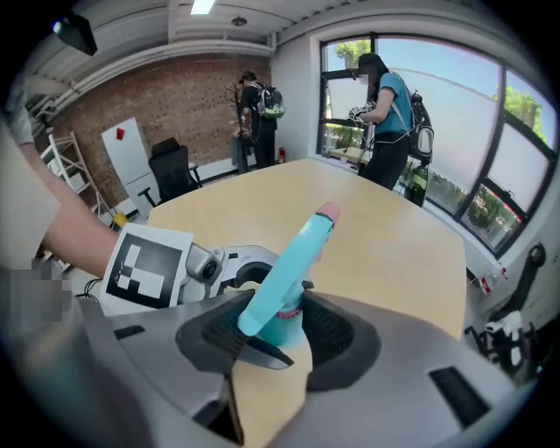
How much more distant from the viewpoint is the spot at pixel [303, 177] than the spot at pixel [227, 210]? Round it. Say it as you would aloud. Nineteen centimetres
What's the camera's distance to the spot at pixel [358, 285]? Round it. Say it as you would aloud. Twenty-five centimetres
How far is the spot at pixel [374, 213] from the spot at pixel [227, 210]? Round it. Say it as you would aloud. Fifty-four centimetres
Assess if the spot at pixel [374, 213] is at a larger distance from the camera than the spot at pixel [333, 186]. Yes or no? No
